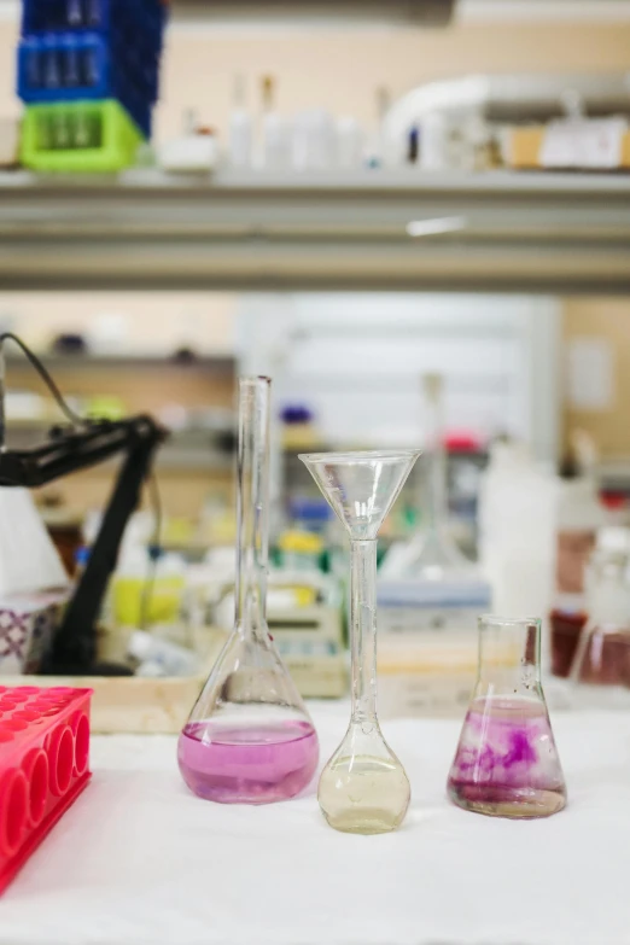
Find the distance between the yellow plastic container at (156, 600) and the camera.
182.8 centimeters
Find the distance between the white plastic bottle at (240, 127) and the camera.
193.8 centimeters
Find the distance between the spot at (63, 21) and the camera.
187.0 centimeters
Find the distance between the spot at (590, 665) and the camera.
164.8 centimeters
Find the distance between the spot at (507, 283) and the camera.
239.1 centimeters
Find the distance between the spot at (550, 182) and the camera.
186.5 centimeters
